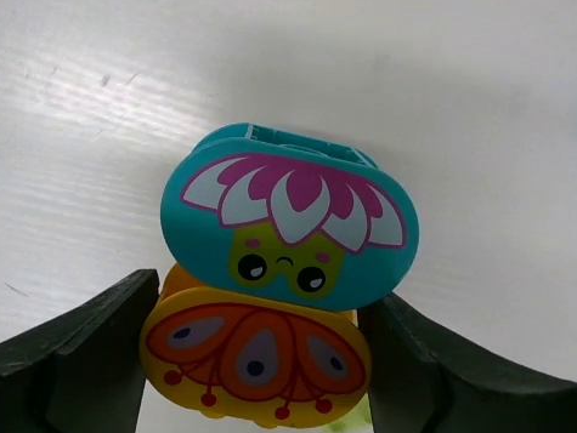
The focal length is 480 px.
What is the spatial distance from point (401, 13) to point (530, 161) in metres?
0.085

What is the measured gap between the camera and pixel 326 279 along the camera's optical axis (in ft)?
0.363

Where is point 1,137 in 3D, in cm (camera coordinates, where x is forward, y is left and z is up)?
(18.9, 11.5, 3.2)

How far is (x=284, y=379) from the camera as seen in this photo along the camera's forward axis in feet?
0.396

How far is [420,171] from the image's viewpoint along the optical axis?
208mm

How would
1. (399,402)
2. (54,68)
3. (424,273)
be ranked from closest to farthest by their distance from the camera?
(399,402), (54,68), (424,273)

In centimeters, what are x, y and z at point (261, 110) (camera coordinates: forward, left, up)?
(19.6, 1.1, 4.3)

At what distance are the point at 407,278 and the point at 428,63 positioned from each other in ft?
0.306

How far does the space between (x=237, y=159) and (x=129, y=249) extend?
0.385 feet

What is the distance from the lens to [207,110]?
19.4 centimetres

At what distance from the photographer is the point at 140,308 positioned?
0.127m

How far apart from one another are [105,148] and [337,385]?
13.4 centimetres

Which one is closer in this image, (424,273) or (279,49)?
(279,49)

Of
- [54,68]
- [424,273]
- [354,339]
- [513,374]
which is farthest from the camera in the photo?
[424,273]

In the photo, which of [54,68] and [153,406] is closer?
[54,68]

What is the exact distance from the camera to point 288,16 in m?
0.189

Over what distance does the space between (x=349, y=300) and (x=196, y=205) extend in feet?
0.139

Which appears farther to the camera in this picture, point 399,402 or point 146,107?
point 146,107

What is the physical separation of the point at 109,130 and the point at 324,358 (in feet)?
0.428

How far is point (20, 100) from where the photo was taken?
0.187 metres

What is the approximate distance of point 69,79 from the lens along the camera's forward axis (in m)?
0.187

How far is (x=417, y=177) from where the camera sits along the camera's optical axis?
208 mm

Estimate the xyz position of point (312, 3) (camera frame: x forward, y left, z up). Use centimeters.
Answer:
(18.9, -0.9, 8.4)
